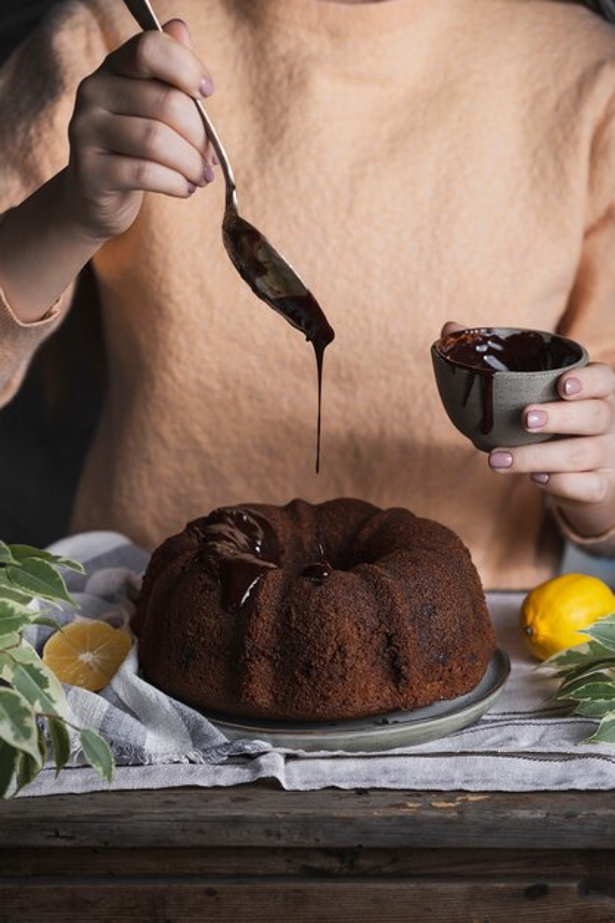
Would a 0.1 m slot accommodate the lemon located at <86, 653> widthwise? yes
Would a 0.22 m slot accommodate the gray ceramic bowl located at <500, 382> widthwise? yes
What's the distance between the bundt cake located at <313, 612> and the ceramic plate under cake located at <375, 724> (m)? approximately 0.08 m
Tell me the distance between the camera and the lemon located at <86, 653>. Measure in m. approximately 1.29 m
